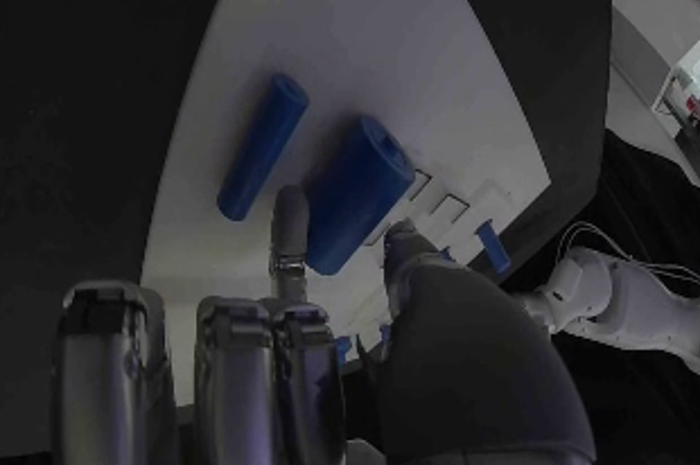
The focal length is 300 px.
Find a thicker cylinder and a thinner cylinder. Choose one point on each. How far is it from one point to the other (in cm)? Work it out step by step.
Thicker cylinder: at (360, 190), depth ≈ 11.9 cm
Thinner cylinder: at (263, 143), depth ≈ 9.6 cm
Gap across the image ≈ 3.4 cm
Depth gap = 11.9 - 9.6 = 2.3 cm
Total distance = √(gap across the image² + depth gap²) = √(3.4² + 2.3²) = 4.1 cm
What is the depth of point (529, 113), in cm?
18.9
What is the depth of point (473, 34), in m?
0.117
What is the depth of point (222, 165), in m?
0.111
